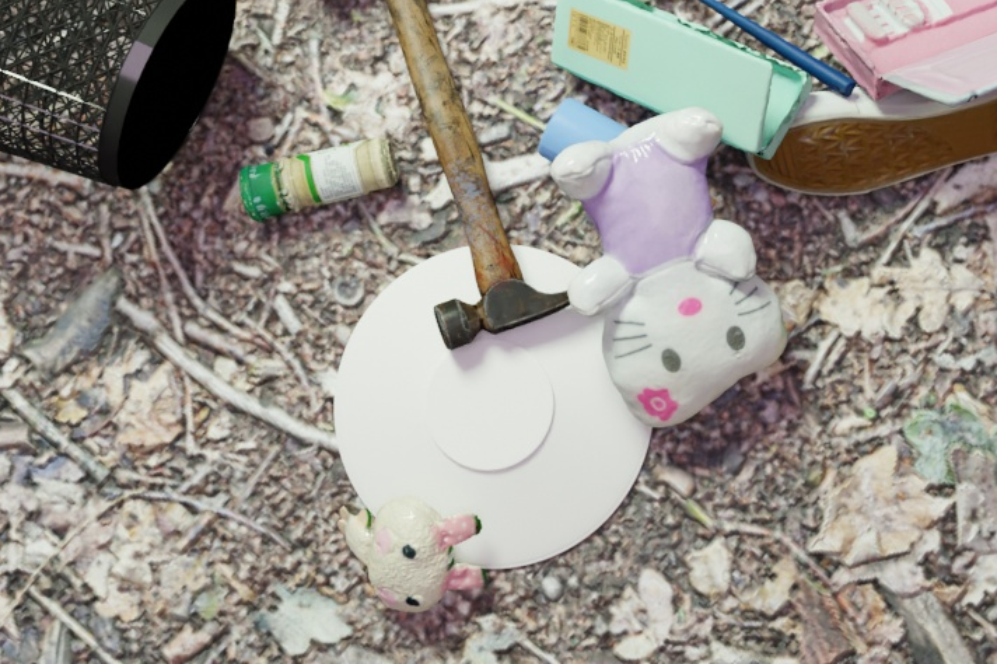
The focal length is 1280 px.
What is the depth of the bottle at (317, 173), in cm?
92.9
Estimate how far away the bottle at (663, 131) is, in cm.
92.4
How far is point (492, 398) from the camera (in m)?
0.892
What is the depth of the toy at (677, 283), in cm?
87.4
